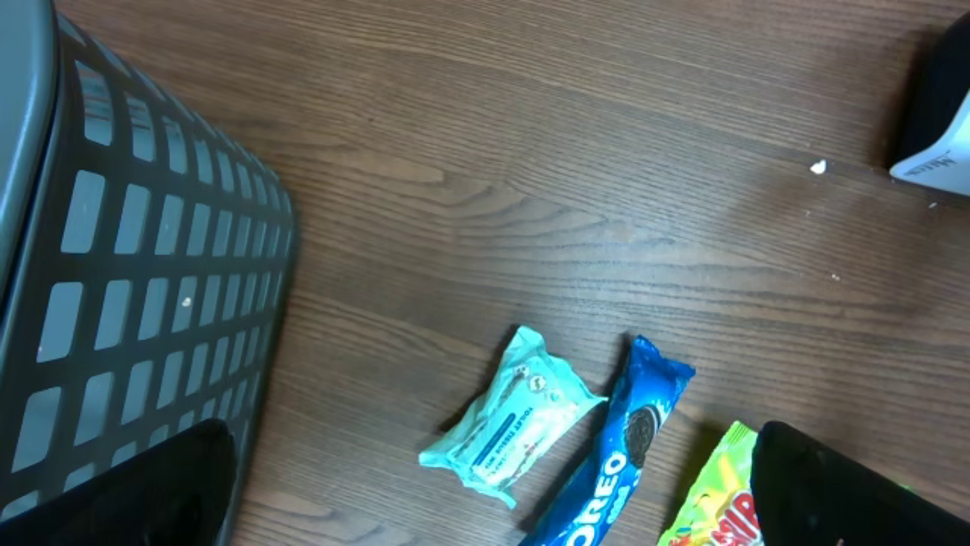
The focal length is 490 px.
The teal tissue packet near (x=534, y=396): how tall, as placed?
About 0.042 meters.
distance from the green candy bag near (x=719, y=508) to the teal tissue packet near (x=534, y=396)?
About 0.155 meters.
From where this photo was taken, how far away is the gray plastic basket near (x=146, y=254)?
About 0.202 meters.
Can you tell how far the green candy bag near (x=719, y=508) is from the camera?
About 0.350 meters.
